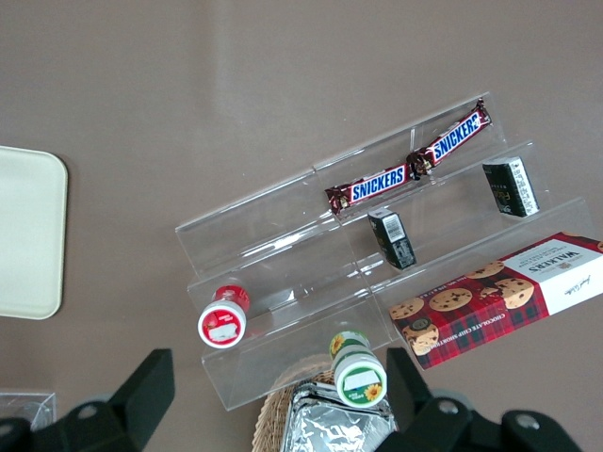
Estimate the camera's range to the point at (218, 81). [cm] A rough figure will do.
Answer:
54 cm
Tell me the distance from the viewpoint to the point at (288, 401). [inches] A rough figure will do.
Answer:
22 in
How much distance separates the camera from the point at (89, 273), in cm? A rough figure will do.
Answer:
57 cm
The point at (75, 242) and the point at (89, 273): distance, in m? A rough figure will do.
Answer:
0.05 m
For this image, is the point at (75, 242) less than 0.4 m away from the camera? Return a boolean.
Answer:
false
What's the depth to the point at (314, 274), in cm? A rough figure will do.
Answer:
59 cm
